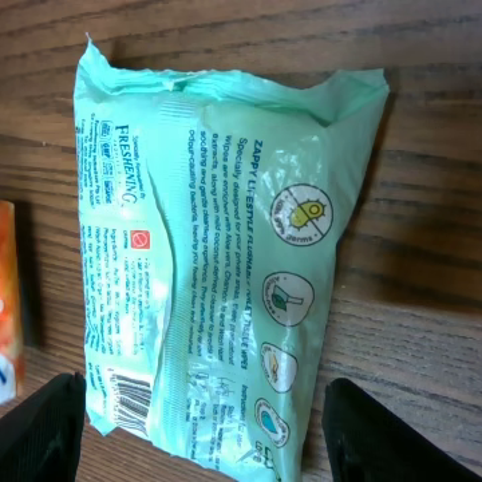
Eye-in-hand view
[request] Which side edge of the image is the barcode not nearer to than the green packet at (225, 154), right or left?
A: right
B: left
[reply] A
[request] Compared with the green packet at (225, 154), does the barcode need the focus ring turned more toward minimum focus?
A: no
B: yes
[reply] A
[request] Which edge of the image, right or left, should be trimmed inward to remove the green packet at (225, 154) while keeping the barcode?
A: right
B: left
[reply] A
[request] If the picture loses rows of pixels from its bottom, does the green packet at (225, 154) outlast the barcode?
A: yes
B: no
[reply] A
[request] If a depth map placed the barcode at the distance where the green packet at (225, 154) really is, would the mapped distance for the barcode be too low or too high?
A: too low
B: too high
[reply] A
